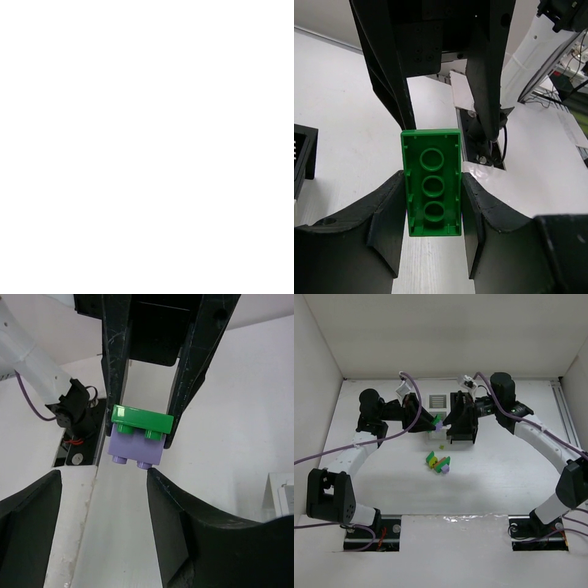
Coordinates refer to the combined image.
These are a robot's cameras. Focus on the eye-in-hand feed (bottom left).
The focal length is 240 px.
The forward distance from the fingertips along the approach axis to the small purple brick seen at (x=136, y=451) is 0.6 cm.
The lateral shift required before the jaws line up with the small purple brick seen at (x=136, y=451) is 1.9 cm to the right.
